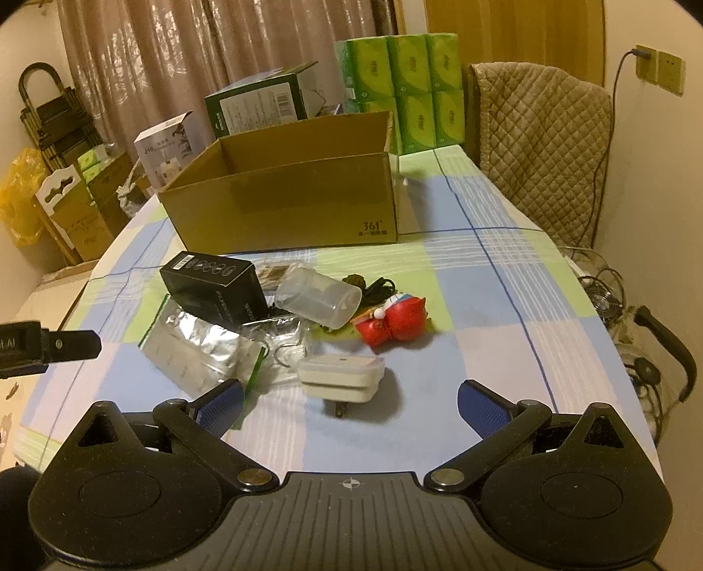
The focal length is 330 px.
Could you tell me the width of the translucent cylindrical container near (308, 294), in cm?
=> Approximately 4.6 cm.
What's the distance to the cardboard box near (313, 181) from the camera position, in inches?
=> Around 14.6 in.
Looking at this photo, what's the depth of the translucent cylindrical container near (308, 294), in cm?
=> Approximately 31.5 cm.
